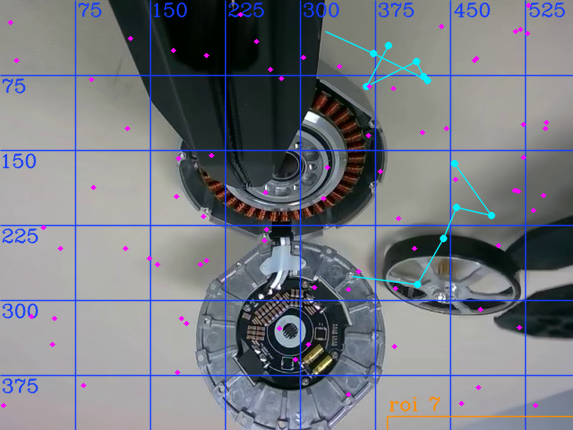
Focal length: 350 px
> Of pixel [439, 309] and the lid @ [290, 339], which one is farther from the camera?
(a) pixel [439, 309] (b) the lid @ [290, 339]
a
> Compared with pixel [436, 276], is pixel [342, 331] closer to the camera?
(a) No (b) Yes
b
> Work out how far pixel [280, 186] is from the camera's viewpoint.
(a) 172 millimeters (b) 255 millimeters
a
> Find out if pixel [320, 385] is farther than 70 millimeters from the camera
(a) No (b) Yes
b
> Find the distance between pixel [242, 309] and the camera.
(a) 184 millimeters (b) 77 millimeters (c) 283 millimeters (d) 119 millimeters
a
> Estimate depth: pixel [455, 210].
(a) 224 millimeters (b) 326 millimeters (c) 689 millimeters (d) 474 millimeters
a
